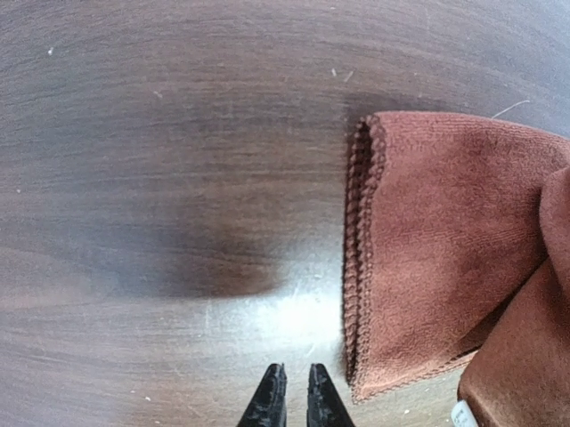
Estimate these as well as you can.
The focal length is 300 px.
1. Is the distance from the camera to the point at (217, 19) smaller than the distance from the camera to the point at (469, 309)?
yes
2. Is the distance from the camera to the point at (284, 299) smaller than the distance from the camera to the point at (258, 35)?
no
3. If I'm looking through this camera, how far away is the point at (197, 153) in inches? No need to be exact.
~4 inches
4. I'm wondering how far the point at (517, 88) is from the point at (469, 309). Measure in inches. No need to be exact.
~5 inches
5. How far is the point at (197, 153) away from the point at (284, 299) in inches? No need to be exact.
~3 inches
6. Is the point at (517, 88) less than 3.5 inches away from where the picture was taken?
no
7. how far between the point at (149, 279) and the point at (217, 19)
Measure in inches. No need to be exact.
~4 inches
